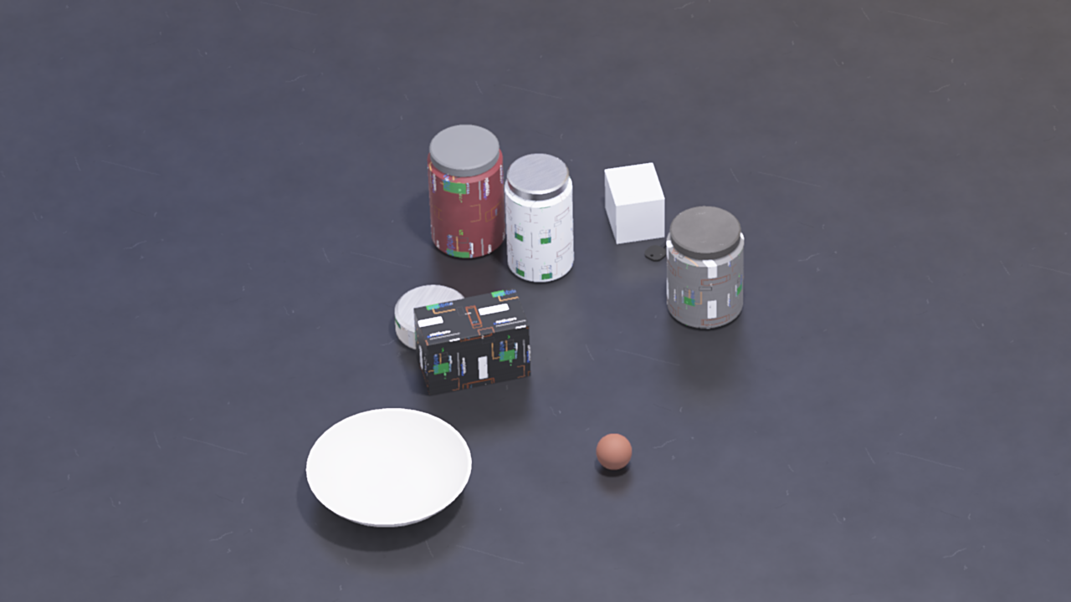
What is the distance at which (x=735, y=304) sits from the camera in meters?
4.48

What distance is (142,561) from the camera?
13.882 ft

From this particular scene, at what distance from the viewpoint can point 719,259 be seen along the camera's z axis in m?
4.42

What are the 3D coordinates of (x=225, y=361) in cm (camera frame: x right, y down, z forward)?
(-35.7, 7.0, 446.6)

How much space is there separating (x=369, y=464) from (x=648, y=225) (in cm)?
49.5

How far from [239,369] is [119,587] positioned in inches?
14.17

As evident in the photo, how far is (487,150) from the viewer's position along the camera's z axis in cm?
451.6

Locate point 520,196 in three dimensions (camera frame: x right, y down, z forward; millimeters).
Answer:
(-17, -121, 4470)

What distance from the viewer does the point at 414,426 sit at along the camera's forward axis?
4.34 metres

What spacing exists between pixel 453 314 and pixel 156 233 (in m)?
0.44

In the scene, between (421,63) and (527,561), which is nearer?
(527,561)

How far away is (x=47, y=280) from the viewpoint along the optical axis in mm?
4579

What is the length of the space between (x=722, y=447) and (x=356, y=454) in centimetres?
41.0

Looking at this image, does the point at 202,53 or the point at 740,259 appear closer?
the point at 740,259

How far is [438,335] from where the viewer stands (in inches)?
172.14

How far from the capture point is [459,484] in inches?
167.98

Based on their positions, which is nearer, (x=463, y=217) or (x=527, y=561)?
(x=527, y=561)

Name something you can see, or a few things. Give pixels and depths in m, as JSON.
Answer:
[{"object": "key", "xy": [656, 252], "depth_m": 4.582}, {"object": "jar", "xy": [466, 191], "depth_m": 4.513}]
